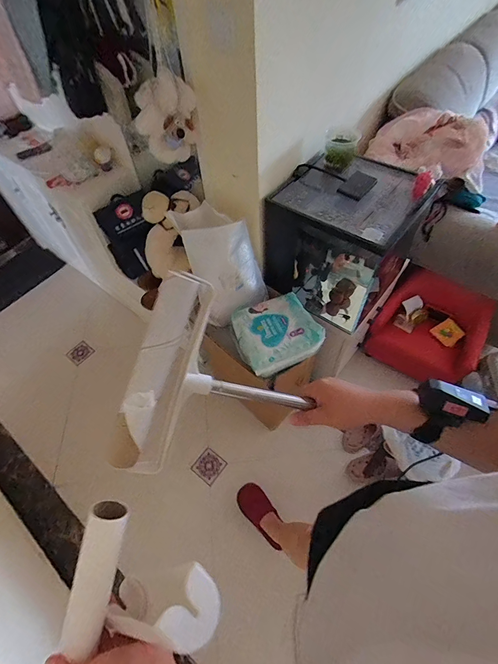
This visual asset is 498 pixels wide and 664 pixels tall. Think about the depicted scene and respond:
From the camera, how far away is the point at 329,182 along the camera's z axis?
1110 millimetres

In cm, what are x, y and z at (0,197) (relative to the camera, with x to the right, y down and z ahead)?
(-169.3, -91.6, 217.7)

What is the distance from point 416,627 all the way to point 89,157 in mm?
1661

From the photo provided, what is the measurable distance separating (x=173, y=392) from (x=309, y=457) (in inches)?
48.53

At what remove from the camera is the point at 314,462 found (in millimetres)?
1455

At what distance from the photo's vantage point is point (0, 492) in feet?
4.33

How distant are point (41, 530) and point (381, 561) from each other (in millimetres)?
1481

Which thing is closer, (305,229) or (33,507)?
(305,229)

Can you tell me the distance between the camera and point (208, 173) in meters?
1.09

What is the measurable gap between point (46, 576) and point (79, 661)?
94.6 cm

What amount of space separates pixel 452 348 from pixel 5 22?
2041 mm

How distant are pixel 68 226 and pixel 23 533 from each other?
136.3cm

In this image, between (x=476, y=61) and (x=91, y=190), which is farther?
(x=476, y=61)

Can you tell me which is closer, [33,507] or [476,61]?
[33,507]

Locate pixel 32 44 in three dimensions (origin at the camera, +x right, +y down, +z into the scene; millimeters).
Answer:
(-671, -890, 989)

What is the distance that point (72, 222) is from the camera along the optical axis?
1.57m

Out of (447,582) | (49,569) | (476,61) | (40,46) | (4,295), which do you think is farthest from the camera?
(4,295)

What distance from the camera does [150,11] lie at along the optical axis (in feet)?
2.58

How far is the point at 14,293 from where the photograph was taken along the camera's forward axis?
2156mm

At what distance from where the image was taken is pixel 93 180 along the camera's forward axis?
1.37 metres

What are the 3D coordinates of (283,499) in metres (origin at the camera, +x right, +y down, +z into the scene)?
(0.150, 0.735, 1.437)

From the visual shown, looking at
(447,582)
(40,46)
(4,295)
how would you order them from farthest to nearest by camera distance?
(4,295), (40,46), (447,582)

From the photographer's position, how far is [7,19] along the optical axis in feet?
3.04
